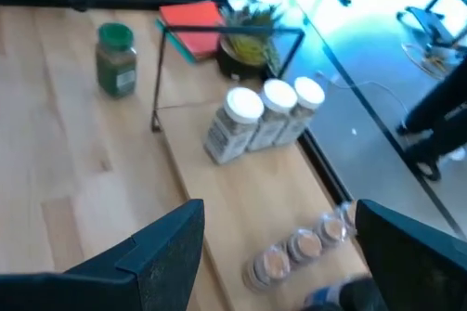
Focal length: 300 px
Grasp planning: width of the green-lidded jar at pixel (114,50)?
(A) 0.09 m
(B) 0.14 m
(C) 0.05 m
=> (C)
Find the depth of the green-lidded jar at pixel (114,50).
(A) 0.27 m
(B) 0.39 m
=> (B)
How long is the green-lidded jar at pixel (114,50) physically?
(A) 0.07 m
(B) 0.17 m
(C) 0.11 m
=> (C)
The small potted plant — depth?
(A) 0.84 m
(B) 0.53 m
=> (B)
